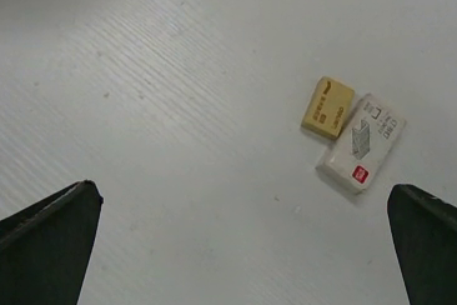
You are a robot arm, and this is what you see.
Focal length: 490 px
- Must the end effector translate rightward to align with the small tan eraser block at pixel (329, 105)?
- Yes.
- The white eraser, relative to the gripper: left side or right side?
- Right.
- Tell me the distance from the viewpoint to the white eraser.
- 292 mm.
